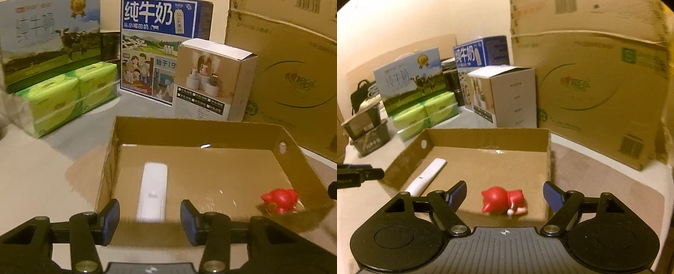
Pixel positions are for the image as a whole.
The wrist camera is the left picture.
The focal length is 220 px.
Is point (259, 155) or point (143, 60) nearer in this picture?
point (259, 155)

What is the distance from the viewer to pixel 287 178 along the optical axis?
1.236 ft

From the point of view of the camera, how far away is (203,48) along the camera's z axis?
0.382 metres

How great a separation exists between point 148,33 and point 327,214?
0.539m

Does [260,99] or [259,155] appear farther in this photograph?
[260,99]

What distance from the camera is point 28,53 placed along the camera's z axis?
36.0 cm

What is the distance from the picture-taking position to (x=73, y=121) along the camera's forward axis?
46.3cm

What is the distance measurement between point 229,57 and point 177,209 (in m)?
0.268

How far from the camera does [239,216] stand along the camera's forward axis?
29.9cm

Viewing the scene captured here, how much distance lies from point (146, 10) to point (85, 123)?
31.6cm

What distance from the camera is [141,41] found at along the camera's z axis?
20.63 inches

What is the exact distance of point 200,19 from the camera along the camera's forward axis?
431mm

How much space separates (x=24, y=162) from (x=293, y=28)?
0.607 metres

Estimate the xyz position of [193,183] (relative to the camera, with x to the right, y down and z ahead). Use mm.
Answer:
(41, 74, 346)

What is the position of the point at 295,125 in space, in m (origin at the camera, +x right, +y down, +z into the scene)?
(0.312, -0.032, 0.469)

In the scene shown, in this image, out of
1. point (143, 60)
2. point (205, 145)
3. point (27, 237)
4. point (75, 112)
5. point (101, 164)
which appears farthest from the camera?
point (143, 60)

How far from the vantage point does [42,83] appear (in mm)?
405
